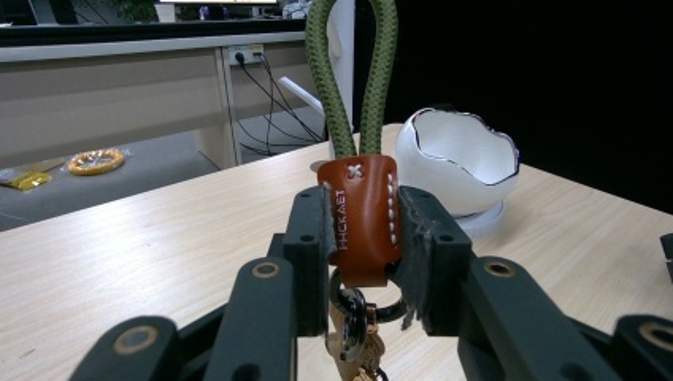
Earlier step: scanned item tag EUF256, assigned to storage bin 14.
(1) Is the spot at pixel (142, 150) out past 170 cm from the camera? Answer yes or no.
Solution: Yes
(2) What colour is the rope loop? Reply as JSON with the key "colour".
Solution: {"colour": "green"}
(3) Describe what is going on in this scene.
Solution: A dark gripper is holding a keychain with a green rope loop and a brown leather sleeve above a light wood table. A white bowl-like object with a jagged rim stands on the table behind it. In the background there is a desk with cables hanging from a socket, and a yellow ring-shaped item on the floor.
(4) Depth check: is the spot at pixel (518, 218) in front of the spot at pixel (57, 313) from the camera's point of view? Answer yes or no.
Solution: No
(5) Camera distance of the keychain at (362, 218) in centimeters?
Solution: Roughly 9.4 cm from the viewpoint.
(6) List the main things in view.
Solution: Gripper, keychain, jagged-rimmed bowl, table, desk, cables, ring-shaped item
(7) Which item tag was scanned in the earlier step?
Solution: The item tag scanned was EUF256.
